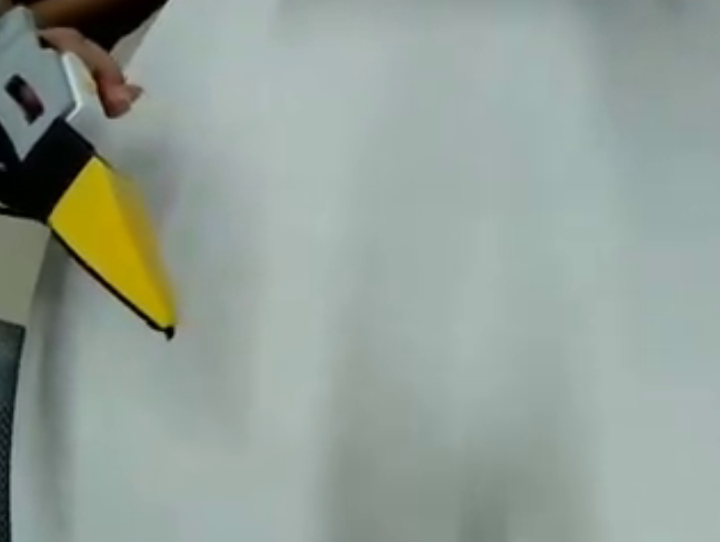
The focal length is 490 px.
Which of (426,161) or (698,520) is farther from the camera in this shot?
(426,161)

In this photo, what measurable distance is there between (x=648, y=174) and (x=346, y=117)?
5.08 inches

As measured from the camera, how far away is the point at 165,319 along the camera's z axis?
0.373 ft

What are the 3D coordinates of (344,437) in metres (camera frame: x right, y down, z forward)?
(-0.006, 0.053, 0.151)

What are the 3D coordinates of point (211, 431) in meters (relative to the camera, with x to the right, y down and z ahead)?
(-0.055, 0.054, 0.162)

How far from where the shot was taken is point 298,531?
0.463 ft

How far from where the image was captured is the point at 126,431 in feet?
0.560

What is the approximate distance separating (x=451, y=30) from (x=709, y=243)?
159mm

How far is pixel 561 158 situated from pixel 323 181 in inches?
3.72

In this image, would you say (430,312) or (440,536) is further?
(430,312)

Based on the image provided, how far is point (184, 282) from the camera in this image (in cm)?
19.1

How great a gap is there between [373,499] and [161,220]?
151mm

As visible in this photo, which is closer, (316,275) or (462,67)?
(316,275)

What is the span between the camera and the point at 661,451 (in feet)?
0.411

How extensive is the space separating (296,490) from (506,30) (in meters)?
0.226

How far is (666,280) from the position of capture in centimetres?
14.9

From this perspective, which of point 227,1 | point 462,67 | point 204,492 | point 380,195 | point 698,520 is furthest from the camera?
point 227,1

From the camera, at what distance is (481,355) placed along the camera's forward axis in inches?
5.99

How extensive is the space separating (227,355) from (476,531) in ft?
0.350

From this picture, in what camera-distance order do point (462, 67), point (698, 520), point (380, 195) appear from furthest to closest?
point (462, 67) → point (380, 195) → point (698, 520)

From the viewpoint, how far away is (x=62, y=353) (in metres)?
0.195

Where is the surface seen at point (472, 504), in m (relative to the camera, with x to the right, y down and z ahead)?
(0.033, 0.071, 0.133)

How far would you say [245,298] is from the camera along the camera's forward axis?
0.592 ft
